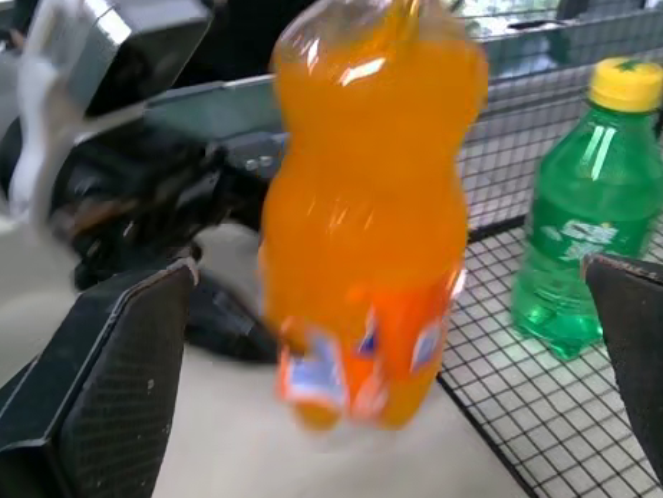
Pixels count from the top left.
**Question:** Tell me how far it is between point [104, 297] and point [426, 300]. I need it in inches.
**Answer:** 5.0

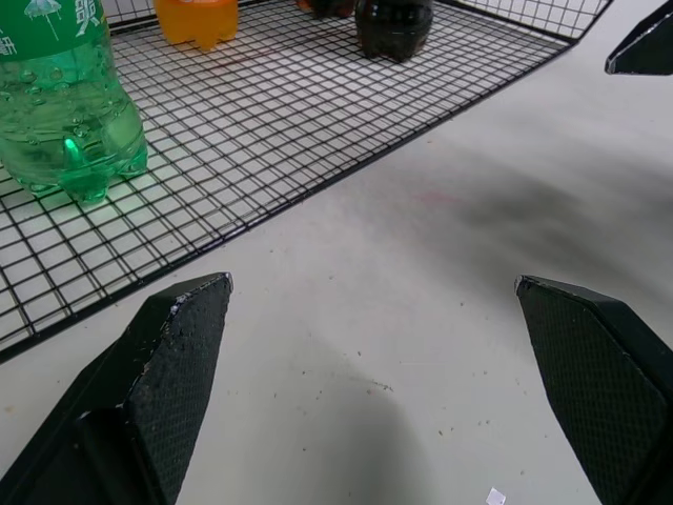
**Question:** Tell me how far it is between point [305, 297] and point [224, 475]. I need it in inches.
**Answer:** 2.7

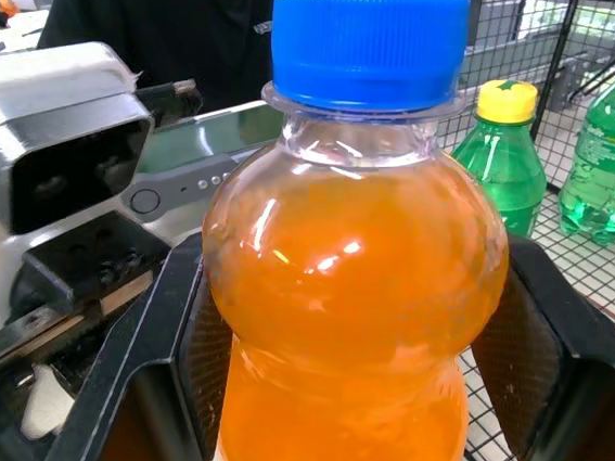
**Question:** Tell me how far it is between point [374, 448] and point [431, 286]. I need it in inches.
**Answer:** 1.6

